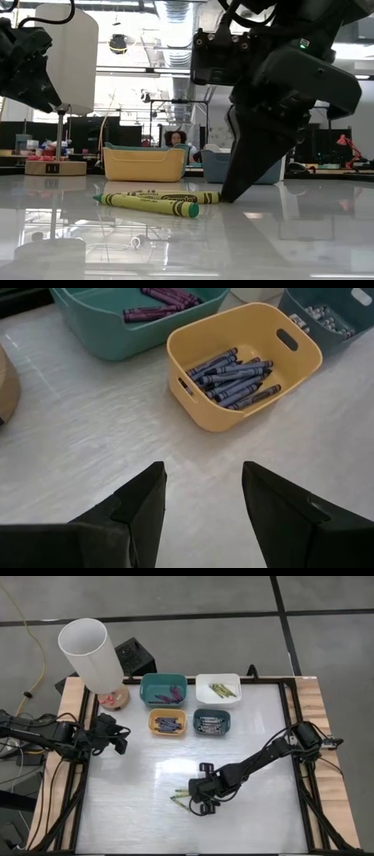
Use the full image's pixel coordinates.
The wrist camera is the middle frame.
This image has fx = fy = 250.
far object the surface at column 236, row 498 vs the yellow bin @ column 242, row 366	yellow bin @ column 242, row 366
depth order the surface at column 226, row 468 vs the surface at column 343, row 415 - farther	surface at column 343, row 415
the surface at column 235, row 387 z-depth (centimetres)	29.3
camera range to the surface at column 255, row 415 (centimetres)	29.9
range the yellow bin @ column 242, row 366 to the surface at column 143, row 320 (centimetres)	13.6
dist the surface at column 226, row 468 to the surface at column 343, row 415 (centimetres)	18.4
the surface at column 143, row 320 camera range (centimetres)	31.7
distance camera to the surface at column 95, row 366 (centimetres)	28.1
